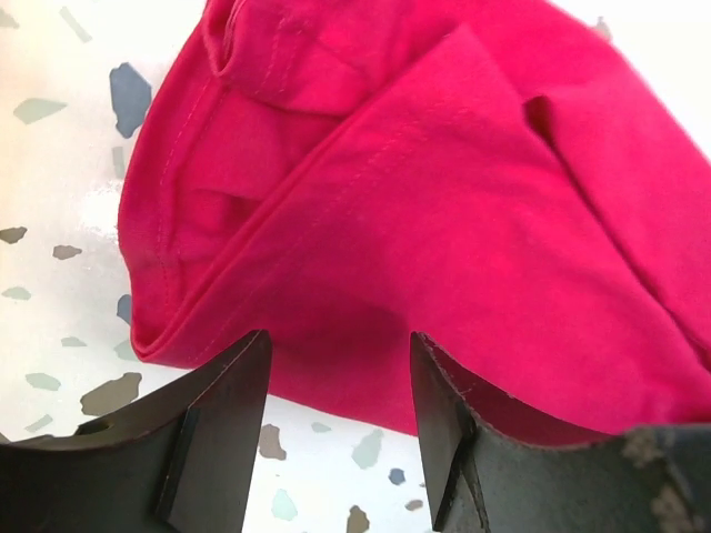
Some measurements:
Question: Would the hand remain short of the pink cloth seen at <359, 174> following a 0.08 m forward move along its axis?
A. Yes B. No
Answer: B. No

